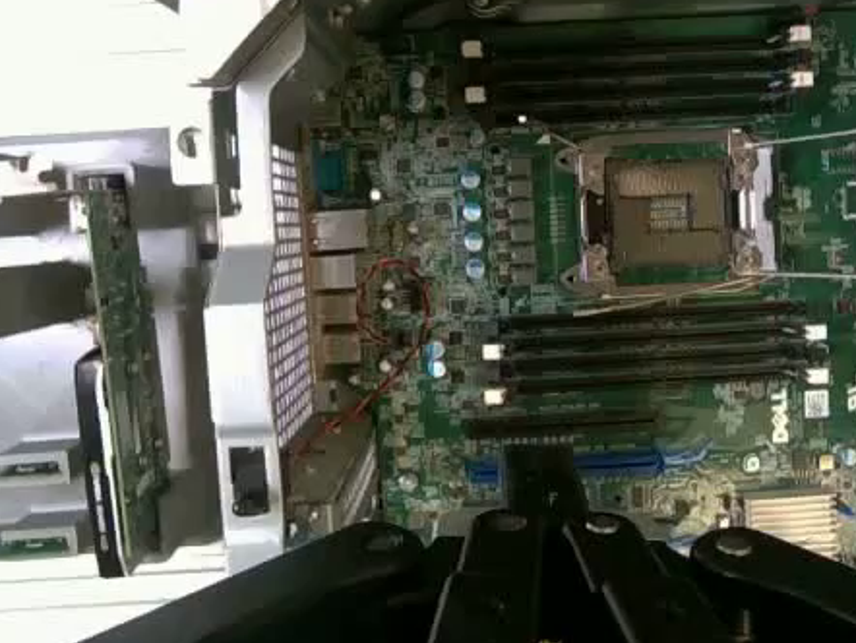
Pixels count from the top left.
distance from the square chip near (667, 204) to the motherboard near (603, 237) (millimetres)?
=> 34
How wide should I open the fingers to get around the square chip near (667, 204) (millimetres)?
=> 55
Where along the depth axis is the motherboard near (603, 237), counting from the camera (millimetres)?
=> 356
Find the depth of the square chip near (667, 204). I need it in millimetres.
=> 357
